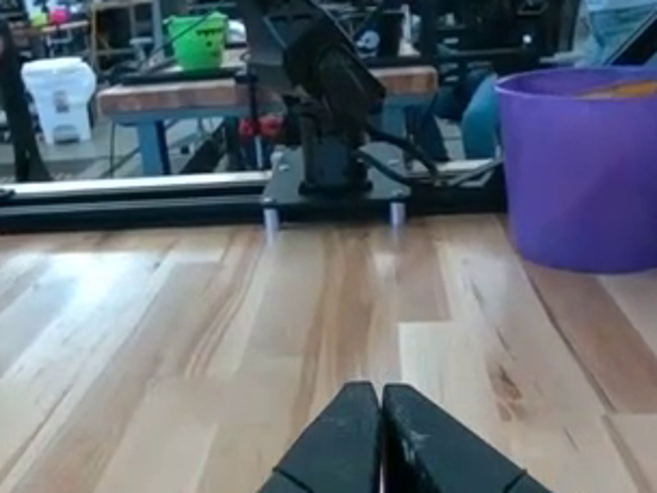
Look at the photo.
Q1. is the spot at pixel (493, 489) more distant from the lens than the spot at pixel (171, 405)
(yes/no)
A1. no

Q2. is the spot at pixel (87, 135) more distant from the lens than the spot at pixel (329, 91)
(yes/no)
A2. yes

Q3. is the spot at pixel (310, 385) more distant from the lens than the spot at pixel (240, 468)
(yes/no)
A3. yes

Q4. How far away does the spot at pixel (221, 152) sit from the point where this was shot, in inches? Digits only.
A4. 101.7

